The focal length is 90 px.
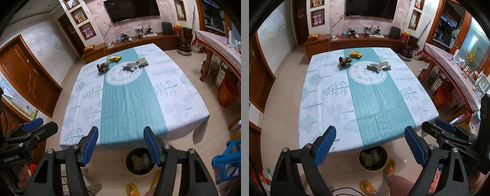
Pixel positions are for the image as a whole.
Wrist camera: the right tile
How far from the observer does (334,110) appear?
339mm

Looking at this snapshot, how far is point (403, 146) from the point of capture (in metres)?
0.89

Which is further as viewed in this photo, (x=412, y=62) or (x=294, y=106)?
(x=412, y=62)

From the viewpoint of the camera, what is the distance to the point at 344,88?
0.40 m

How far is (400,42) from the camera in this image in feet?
5.73

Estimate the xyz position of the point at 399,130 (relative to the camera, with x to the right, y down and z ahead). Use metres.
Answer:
(0.113, 0.106, 0.328)

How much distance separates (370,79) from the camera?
1.481 ft

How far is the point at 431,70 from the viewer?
138.1 centimetres

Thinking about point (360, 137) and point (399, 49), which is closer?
point (360, 137)

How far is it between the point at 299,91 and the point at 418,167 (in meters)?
1.91

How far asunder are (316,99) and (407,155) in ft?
3.27

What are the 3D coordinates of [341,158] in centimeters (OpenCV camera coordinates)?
(-27.3, 56.2, 76.8)

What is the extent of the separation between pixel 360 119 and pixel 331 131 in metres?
0.24

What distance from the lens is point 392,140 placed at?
33.8 cm

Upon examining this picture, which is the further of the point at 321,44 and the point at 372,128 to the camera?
the point at 321,44

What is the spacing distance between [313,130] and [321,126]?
1.43 inches

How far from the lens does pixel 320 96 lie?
365mm
